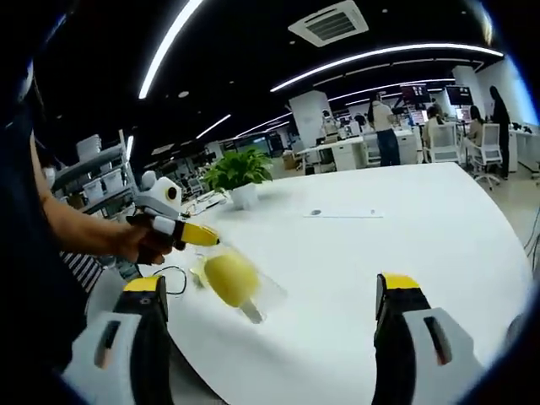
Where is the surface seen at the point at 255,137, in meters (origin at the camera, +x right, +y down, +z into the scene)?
(-0.544, -2.013, 5.579)

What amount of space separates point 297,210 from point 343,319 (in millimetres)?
514

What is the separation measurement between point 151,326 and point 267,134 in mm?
5957

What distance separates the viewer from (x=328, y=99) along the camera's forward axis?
517.2 centimetres

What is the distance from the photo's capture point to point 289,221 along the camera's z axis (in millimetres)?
644

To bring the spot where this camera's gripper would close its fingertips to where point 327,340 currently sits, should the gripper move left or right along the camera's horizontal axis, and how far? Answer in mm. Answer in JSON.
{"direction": "right", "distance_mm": 73}

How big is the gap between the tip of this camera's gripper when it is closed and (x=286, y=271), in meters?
0.29

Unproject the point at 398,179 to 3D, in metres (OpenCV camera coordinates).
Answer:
(0.583, -0.092, 0.662)

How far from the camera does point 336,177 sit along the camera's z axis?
99.8 cm

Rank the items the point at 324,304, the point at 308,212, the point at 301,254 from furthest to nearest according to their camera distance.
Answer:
the point at 308,212
the point at 301,254
the point at 324,304

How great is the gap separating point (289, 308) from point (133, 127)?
4.57m

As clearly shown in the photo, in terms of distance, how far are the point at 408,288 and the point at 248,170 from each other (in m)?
0.87

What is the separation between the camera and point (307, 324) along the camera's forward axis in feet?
0.77

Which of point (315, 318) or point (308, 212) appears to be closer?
point (315, 318)

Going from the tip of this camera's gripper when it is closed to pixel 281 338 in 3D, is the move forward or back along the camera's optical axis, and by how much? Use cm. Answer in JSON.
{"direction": "forward", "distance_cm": 9.4}

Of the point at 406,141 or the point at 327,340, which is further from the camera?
the point at 406,141

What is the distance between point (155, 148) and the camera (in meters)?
4.55

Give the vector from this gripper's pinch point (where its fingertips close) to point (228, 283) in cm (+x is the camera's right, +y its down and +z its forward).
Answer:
(-5.8, 3.4, 4.3)

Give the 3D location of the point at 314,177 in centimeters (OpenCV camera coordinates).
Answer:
(28.1, -14.3, 114.9)

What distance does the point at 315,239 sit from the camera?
18.92 inches

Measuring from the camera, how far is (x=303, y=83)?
4200mm

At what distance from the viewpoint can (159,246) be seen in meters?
0.25

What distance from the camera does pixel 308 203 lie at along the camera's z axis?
0.75 m

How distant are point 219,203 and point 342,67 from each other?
454.2cm

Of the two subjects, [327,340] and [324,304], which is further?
[324,304]

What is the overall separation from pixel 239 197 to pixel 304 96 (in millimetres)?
5174

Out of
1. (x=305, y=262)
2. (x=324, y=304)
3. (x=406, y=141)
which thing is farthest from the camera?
(x=406, y=141)
